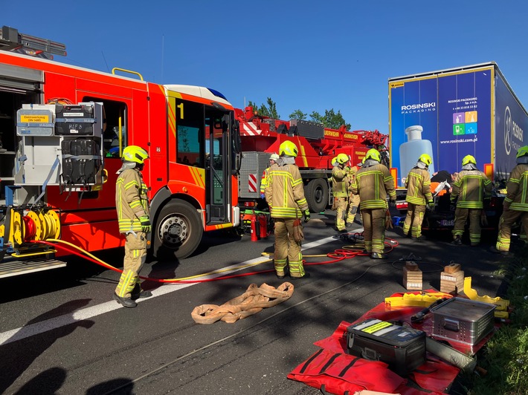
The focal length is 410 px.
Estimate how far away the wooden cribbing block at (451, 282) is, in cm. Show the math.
Endpoints: (439, 281), (463, 281)
Physical size: about 28.2 cm
Size in pixels = 463 - 439 = 24 px
Distance = focal length * physical size / size in pixels = 410 * 28.2 / 24 = 481.8 cm
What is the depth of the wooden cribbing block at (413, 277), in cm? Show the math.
Endpoints: (412, 261), (412, 290)
Physical size: about 35.6 cm
Size in pixels = 290 - 261 = 29 px
Distance = focal length * physical size / size in pixels = 410 * 35.6 / 29 = 503.3 cm
